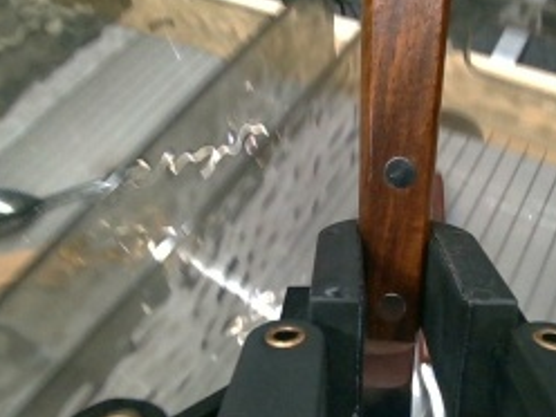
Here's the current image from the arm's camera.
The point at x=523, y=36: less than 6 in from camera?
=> no
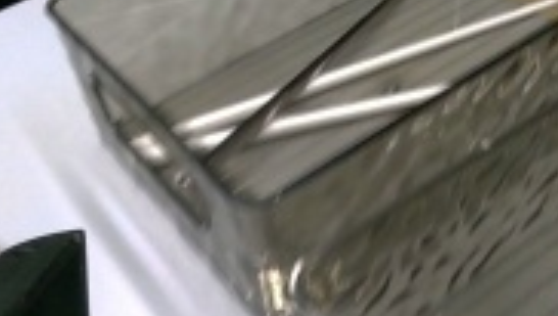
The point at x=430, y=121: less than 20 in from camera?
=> yes
